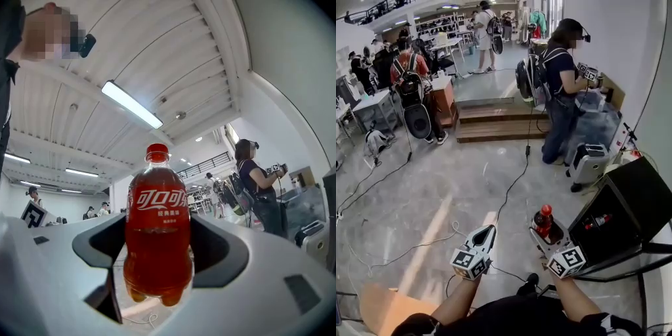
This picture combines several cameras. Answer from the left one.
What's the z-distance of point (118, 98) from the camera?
~1.09 m

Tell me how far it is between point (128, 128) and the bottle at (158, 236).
~2.40 m

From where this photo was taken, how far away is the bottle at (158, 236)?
~0.08 m

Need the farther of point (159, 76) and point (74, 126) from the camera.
point (74, 126)

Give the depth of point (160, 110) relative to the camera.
~1.85 m

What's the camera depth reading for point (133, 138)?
~2.42 m

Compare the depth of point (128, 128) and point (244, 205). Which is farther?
point (128, 128)

